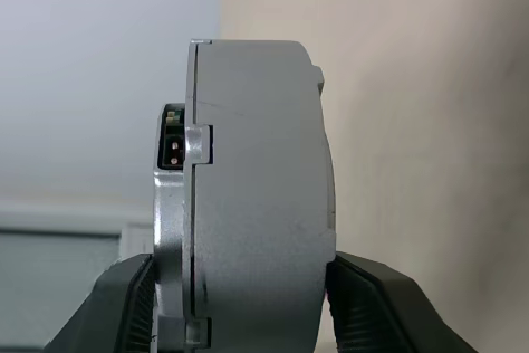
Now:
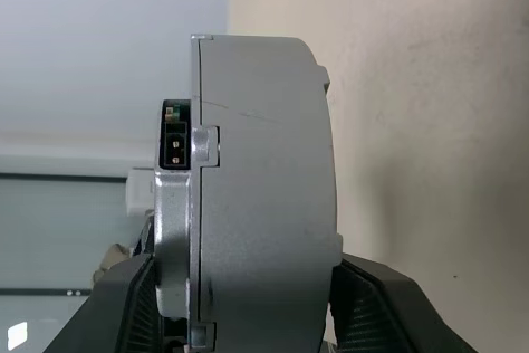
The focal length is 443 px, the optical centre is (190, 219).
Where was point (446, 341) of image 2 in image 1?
on the gripper
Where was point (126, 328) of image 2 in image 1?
on the gripper
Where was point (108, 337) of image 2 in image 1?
on the gripper
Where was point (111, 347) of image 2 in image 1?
on the gripper
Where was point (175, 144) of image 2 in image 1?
on the gripper
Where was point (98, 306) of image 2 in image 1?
on the gripper
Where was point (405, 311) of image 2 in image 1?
on the gripper
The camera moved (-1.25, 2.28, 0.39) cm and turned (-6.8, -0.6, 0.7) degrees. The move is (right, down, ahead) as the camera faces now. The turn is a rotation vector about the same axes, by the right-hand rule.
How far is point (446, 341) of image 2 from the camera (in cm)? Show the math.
In image 1: it moves with the camera, so can't triangulate
Depth by eye ≈ 6.7 cm
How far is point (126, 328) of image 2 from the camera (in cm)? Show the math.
In image 1: it moves with the camera, so can't triangulate
Depth by eye ≈ 6.9 cm
